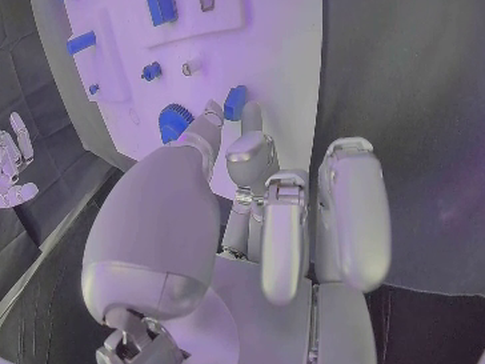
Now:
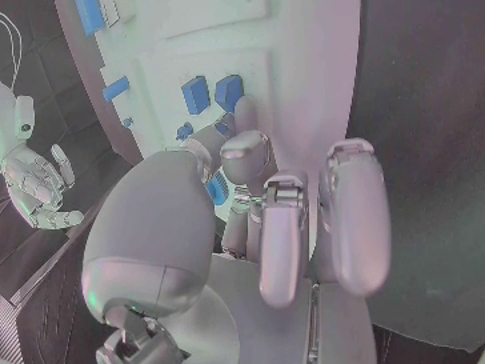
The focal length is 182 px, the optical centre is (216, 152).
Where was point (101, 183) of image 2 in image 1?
[75, 191]
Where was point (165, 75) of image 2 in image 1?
[132, 10]
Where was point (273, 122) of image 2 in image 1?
[243, 12]
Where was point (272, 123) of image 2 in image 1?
[241, 12]
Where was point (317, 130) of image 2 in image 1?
[290, 6]
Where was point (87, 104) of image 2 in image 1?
[58, 107]
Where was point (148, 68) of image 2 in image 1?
[115, 13]
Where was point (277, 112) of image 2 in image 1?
[246, 0]
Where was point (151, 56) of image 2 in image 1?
out of view
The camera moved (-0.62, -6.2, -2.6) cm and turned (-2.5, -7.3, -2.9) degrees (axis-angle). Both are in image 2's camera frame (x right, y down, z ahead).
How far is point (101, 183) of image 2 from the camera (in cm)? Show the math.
In image 1: (75, 191)
Lens distortion: too large to triangulate
Estimated depth ≈ 125.5 cm
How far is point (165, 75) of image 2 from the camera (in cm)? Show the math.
In image 1: (132, 10)
Lens distortion: too large to triangulate
Estimated depth ≈ 18.6 cm
